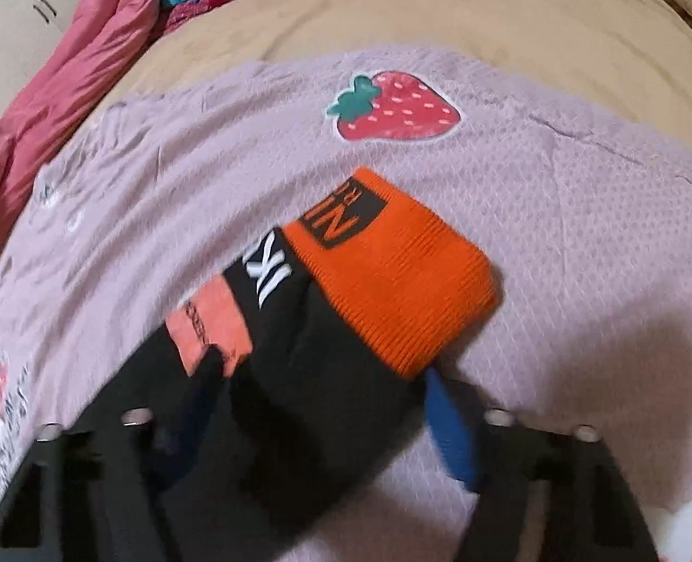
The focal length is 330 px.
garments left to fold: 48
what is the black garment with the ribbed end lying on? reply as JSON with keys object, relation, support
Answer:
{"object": "black garment", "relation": "on", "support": "light purple fabric"}
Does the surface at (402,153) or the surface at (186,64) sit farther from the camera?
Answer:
The surface at (186,64)
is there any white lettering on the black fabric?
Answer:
Yes, there's white lettering on it.
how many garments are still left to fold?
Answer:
48 garments
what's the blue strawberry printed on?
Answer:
the strawberry is red, on light purple fabric
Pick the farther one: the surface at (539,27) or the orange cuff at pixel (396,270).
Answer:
The surface at (539,27)
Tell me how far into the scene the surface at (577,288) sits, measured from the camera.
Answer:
9.4 cm
